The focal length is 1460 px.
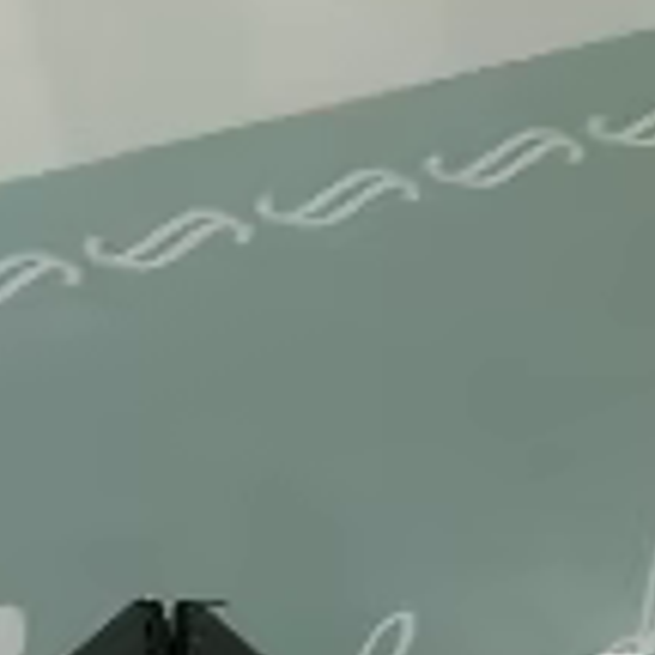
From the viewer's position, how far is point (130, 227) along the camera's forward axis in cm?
28.0

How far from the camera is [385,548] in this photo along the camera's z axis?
1.010 ft

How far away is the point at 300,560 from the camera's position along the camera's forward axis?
30.3 centimetres

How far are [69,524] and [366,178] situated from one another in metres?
0.09

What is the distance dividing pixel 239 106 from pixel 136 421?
0.07 metres

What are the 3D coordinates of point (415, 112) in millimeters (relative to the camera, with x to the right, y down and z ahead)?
(17, -42, 291)

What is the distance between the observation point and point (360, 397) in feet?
0.98

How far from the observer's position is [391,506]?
0.31 metres

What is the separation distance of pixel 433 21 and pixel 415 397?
2.94 inches

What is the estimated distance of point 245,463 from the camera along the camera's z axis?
0.970ft

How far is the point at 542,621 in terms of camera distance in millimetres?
321

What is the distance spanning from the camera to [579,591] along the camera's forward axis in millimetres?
322

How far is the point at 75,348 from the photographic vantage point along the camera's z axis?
0.924 ft

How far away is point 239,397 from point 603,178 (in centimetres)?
8.6

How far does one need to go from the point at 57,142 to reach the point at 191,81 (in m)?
0.03

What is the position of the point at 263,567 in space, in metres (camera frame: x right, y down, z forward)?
(-0.013, 0.050, 0.301)

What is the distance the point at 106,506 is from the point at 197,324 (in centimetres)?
4.1

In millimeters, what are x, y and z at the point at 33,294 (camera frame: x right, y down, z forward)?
(-56, -7, 277)
